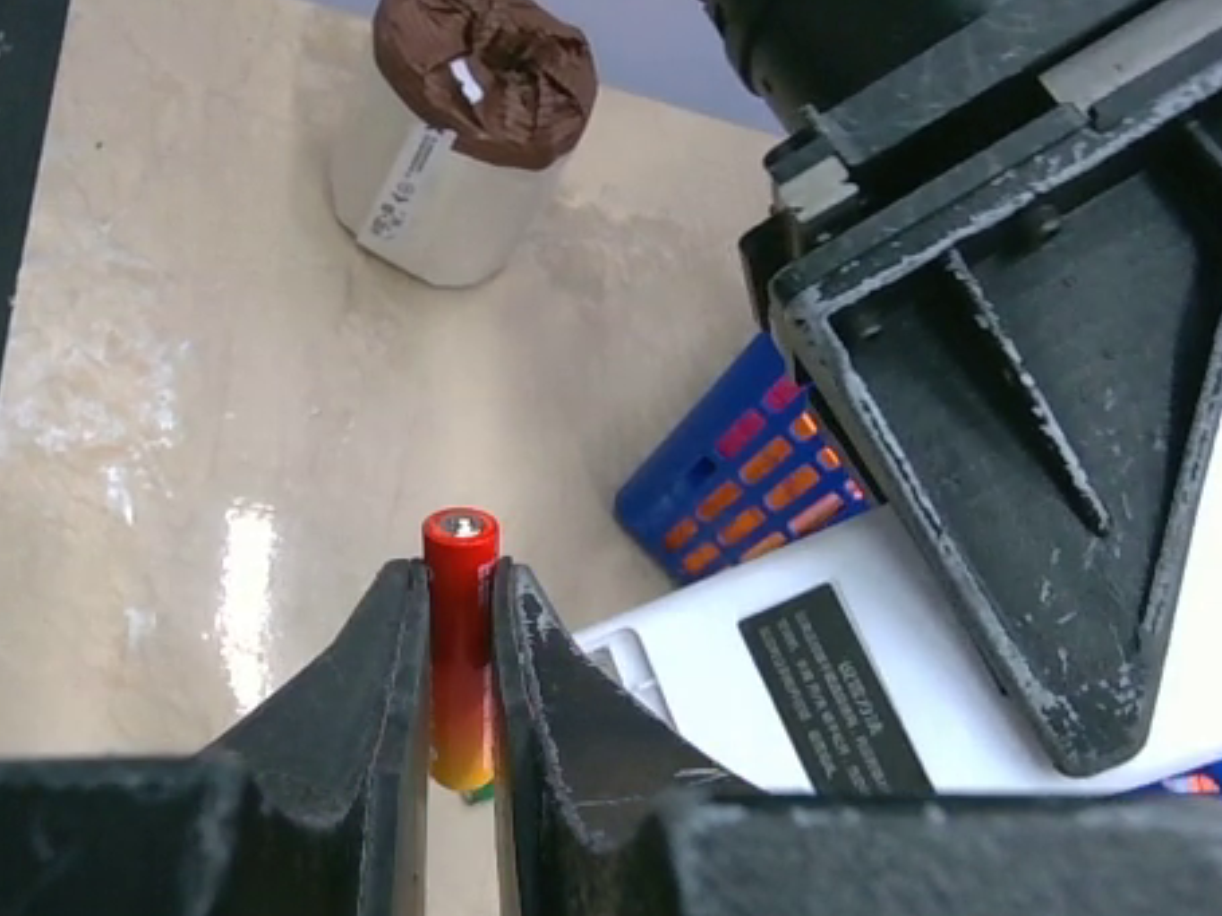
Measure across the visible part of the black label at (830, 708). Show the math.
Actual span ≈ 1.6 cm
Opposite edges: (788, 729), (881, 685)
Span in the image = sqrt((881 - 788)^2 + (729 - 685)^2) = 103 px
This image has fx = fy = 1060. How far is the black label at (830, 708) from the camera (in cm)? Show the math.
Depth = focal length * actual span / span in the image = 1060 * 1.6 / 103 = 16.5 cm
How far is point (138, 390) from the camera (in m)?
0.49
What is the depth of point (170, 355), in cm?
50.2
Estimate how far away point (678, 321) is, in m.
0.64
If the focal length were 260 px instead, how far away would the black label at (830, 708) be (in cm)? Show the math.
Depth = focal length * actual span / span in the image = 260 * 1.6 / 103 = 4.0 cm
